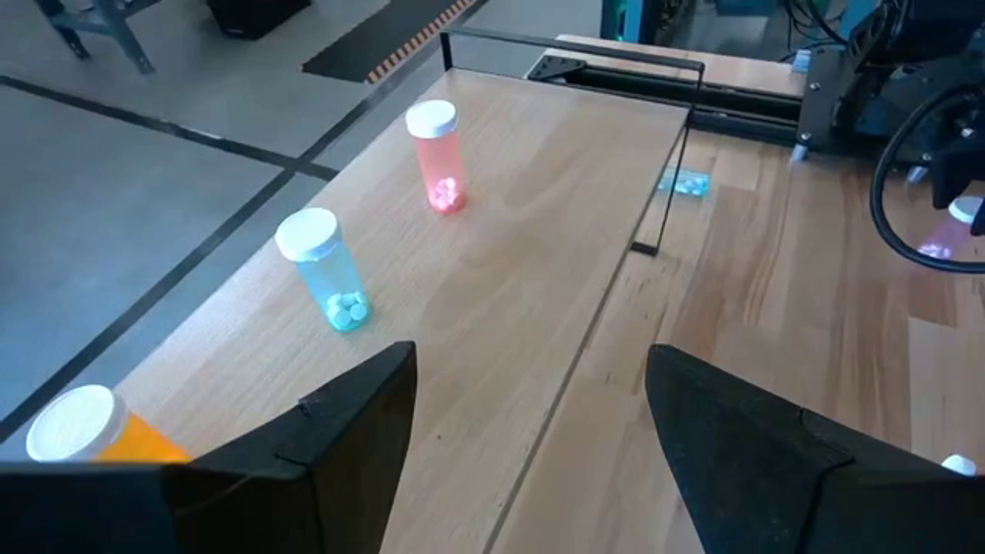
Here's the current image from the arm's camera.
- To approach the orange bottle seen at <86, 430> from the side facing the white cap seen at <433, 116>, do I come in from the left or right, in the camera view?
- right
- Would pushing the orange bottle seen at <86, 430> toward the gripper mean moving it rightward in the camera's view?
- yes
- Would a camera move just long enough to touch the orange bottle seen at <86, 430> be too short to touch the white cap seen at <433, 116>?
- yes
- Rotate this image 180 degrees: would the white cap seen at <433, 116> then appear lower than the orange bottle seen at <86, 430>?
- yes
